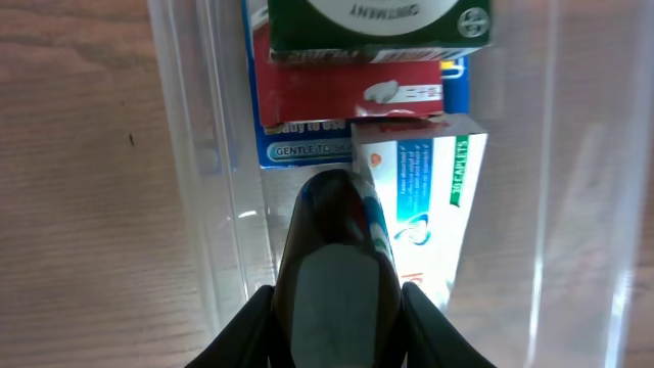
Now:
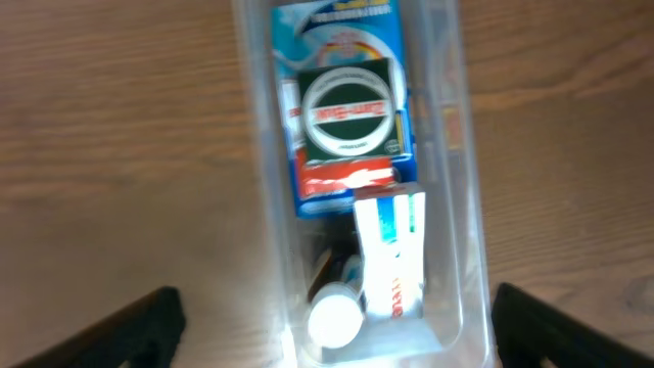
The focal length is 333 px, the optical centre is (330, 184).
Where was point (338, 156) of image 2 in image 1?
[349, 38]
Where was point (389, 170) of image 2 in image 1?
[437, 87]
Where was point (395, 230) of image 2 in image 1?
[427, 200]
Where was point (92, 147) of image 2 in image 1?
out of view
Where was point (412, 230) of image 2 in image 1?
[454, 202]
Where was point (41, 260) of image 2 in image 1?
out of view
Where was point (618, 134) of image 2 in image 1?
out of view
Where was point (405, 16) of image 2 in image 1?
out of view
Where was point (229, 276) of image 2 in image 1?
[143, 248]
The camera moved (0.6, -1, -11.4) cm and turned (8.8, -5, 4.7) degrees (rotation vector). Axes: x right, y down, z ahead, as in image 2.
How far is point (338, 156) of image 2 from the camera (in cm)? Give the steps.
Match in image 1: (349, 38)
Lens distortion: small
Without the rotation = (349, 38) rotated by (-8.8, 5, -4.7) degrees = (367, 93)
Shift in y = 93 − 156 = -63 px
Pixels from centre = 93 − 184 = -91 px
Depth = (focal length × move down − pixels from centre × move ahead) / shift = (333 × (-1) − (-91) × (-11.4)) / (-63) = (-333 − 1037.4) / (-63) = -1370.4 / (-63) = 21.8 cm
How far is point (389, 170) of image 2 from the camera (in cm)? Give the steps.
Match in image 1: (437, 87)
Lens distortion: small
Without the rotation = (437, 87) rotated by (-8.8, 5, -4.7) degrees = (459, 129)
Shift in x = 459 − 389 = 70 px
Pixels from centre = 459 − 330 = 129 px
Depth = (focal length × move right − pixels from centre × move ahead) / shift = (333 × 0.6 − 129 × (-11.4)) / 70 = (199.8 − (-1470.6)) / 70 = 1670.4 / 70 = 23.9 cm
